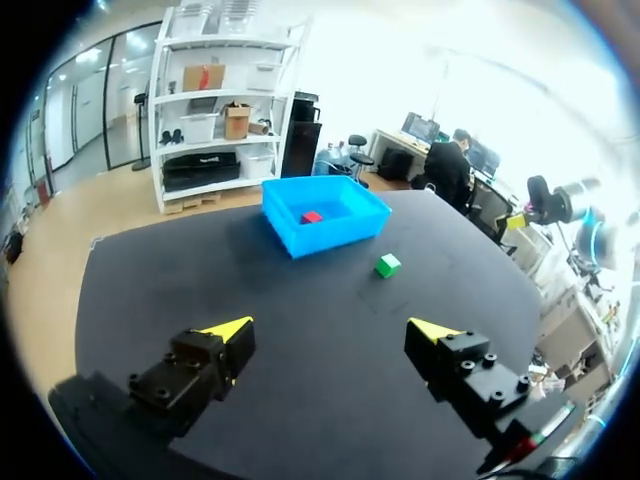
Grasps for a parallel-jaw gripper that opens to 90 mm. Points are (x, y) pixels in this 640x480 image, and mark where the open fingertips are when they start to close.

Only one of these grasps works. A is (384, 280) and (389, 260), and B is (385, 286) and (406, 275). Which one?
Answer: A

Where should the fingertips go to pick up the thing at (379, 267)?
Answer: [[371, 260], [400, 279]]

